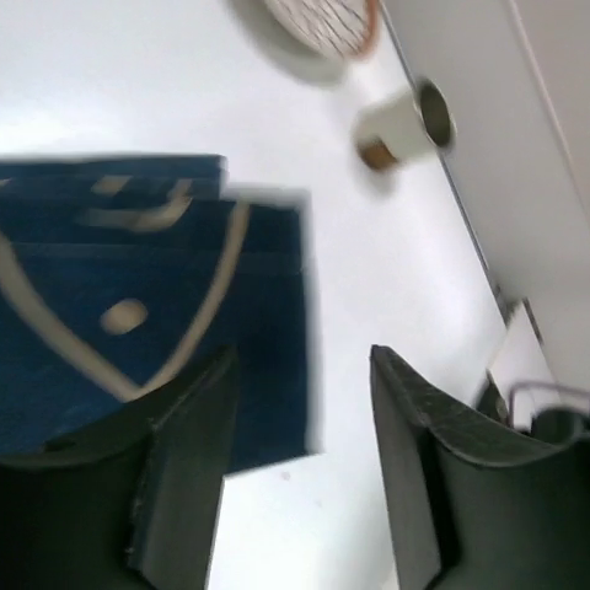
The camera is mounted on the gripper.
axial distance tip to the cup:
14.0 inches
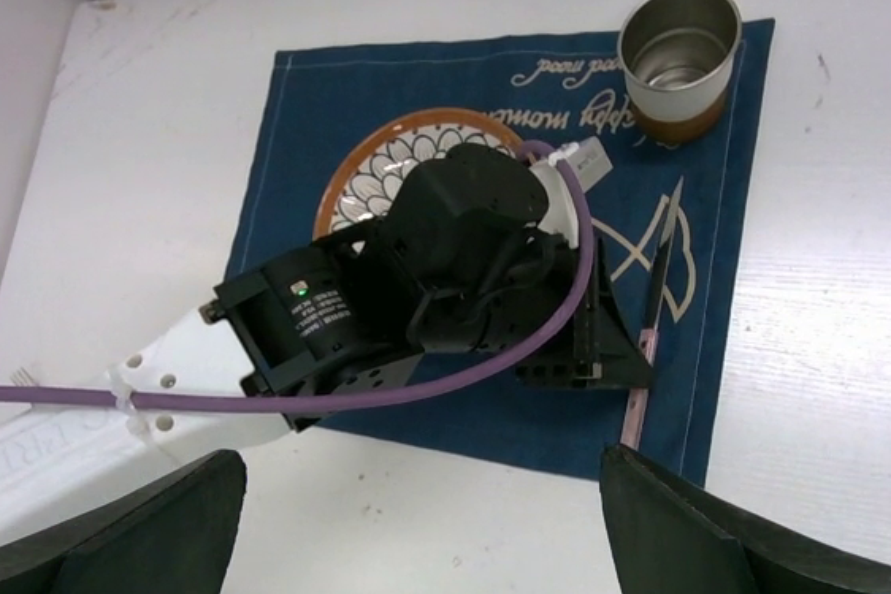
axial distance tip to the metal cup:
15.8 inches
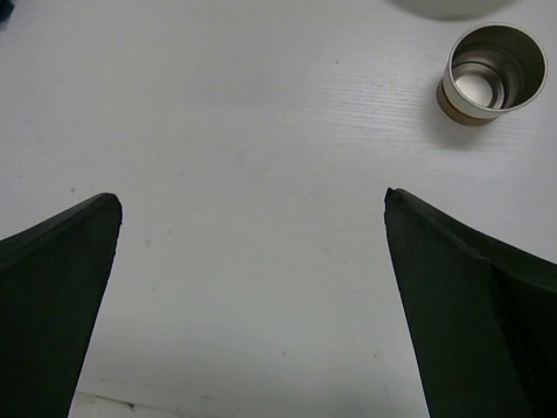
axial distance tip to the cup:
10.1 inches
